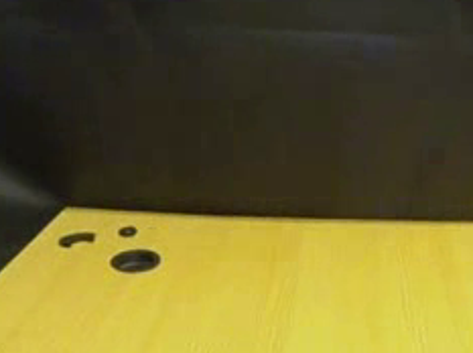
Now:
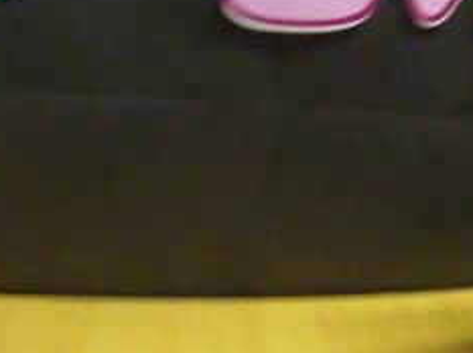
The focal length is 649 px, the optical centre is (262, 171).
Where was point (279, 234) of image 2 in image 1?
[466, 156]
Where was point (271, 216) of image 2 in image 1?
[461, 139]
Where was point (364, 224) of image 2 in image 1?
out of view
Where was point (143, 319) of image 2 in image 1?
[348, 232]
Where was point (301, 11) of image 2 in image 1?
out of view
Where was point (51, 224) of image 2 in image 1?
[281, 143]
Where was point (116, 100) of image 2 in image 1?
[343, 39]
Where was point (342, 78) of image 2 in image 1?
out of view
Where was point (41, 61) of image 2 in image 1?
[285, 7]
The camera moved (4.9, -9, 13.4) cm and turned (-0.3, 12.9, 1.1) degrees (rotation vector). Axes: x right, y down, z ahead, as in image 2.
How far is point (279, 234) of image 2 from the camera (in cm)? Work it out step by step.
In image 1: (466, 156)
Lens distortion: too large to triangulate
Depth by eye ≈ 58.6 cm
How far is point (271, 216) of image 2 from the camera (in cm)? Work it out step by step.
In image 1: (461, 139)
Lens distortion: too large to triangulate
Depth by eye ≈ 57.3 cm
